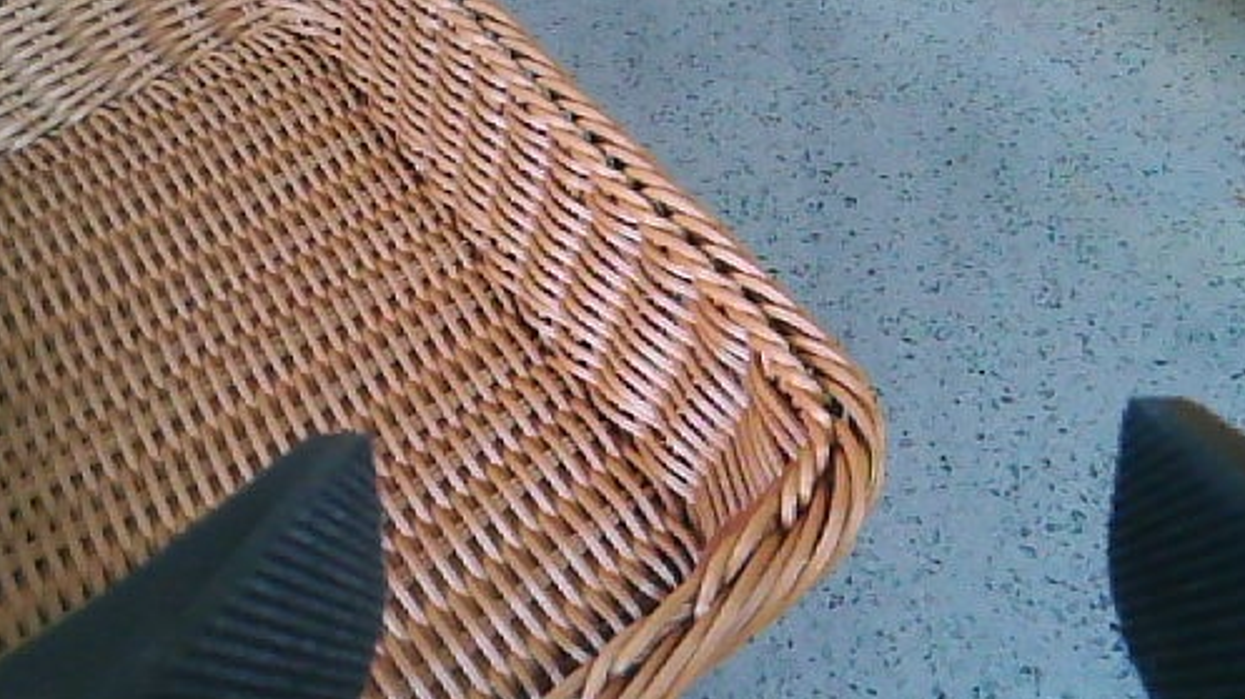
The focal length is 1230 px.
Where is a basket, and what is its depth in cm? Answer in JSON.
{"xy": [294, 196], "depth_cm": 37.9}
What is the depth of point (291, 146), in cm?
38.9
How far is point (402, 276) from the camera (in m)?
0.349
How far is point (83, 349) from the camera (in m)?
0.343
